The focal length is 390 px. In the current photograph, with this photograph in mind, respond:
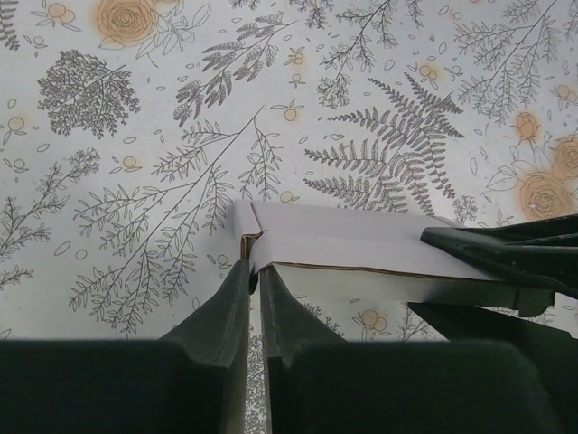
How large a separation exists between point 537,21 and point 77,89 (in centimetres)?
34.2

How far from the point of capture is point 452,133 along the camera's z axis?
0.279 metres

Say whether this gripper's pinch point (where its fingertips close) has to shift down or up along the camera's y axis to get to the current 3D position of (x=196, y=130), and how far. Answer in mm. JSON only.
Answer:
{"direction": "up", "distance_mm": 75}

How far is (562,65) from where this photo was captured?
1.012ft

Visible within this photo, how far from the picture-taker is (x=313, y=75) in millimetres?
268

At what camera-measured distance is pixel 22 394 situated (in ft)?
0.096

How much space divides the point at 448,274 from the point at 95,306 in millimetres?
185

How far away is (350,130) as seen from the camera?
0.265 meters

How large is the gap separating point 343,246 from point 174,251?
0.114 metres

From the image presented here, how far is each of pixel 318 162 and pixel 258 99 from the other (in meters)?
0.058

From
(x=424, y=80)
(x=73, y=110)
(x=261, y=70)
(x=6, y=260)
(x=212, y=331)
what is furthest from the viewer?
(x=424, y=80)

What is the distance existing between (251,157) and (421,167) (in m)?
0.116

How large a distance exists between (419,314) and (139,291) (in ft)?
0.498

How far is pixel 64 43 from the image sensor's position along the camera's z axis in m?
0.240

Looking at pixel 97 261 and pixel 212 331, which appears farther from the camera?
pixel 97 261

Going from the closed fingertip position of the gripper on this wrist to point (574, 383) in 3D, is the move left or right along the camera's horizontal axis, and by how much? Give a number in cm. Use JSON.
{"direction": "right", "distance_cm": 10.6}

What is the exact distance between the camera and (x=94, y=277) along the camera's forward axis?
0.217 meters

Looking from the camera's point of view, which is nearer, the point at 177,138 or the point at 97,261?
the point at 97,261

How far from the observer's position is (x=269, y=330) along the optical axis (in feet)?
0.276

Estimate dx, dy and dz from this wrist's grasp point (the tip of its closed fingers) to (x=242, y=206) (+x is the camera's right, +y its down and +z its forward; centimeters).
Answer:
(-1.5, -2.6, 7.3)

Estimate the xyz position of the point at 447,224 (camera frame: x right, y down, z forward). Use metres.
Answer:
(0.102, 0.005, 0.258)

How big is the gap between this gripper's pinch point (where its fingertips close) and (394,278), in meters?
0.054

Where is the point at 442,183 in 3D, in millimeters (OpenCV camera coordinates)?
(104, -22, 270)

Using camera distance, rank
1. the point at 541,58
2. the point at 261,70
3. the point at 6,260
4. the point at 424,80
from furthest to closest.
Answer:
the point at 541,58
the point at 424,80
the point at 261,70
the point at 6,260

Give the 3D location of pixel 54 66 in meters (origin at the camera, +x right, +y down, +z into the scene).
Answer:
(-0.149, -0.096, 0.236)

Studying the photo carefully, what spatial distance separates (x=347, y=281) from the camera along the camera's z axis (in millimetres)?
154

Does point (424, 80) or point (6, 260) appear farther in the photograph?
point (424, 80)
